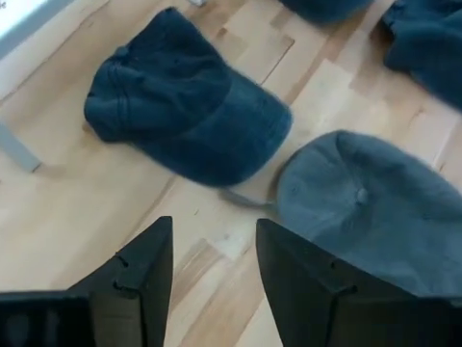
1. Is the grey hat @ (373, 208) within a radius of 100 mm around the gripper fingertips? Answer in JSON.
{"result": false}
